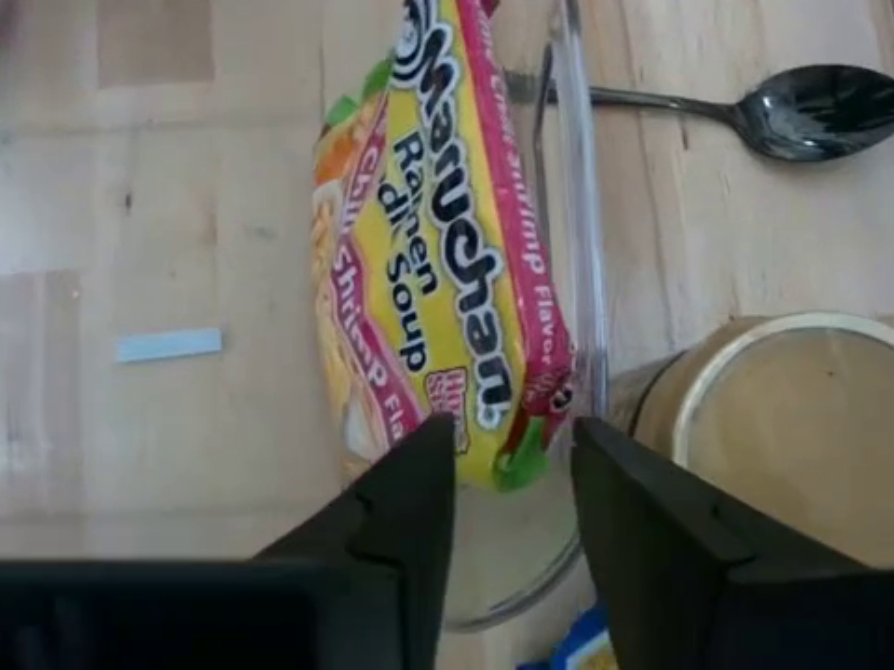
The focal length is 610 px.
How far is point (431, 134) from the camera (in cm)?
13.1
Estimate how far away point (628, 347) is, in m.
0.22
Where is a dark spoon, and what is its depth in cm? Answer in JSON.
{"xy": [822, 110], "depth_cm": 21.4}
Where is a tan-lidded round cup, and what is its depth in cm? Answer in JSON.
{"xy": [809, 410], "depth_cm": 10.9}
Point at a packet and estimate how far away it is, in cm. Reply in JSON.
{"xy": [446, 341], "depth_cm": 13.0}
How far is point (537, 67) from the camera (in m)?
0.24
